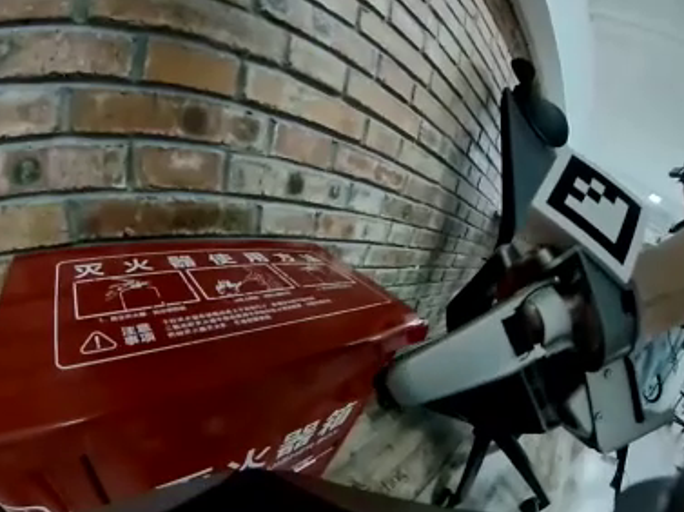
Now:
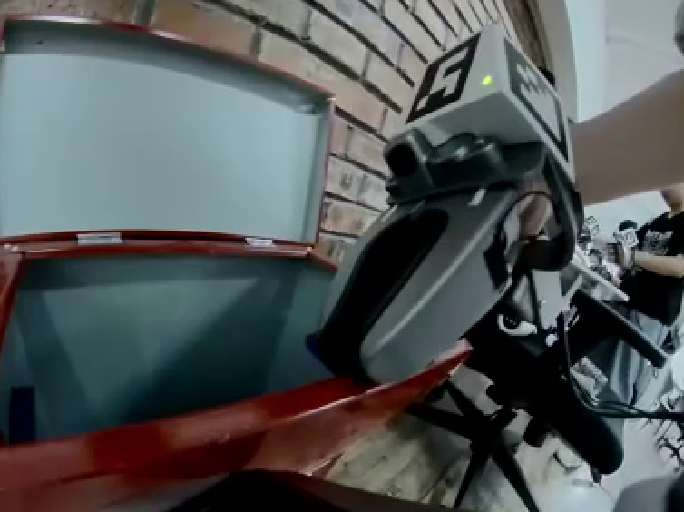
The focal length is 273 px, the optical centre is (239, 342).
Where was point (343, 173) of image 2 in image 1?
[331, 184]
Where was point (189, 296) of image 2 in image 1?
hidden
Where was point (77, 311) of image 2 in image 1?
hidden
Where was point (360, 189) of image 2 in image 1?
[348, 197]
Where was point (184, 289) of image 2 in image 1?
hidden
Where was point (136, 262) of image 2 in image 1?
hidden
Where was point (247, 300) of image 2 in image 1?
hidden
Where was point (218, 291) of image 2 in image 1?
hidden
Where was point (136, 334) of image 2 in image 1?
hidden
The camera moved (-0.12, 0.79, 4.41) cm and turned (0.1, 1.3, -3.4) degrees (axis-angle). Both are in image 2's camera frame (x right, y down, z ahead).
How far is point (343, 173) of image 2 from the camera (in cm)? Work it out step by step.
Match in image 1: (331, 184)
Lens distortion: too large to triangulate
Estimated depth: about 36.9 cm
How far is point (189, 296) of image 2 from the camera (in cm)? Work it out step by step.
Match in image 1: hidden, so can't triangulate
Estimated depth: about 30.0 cm
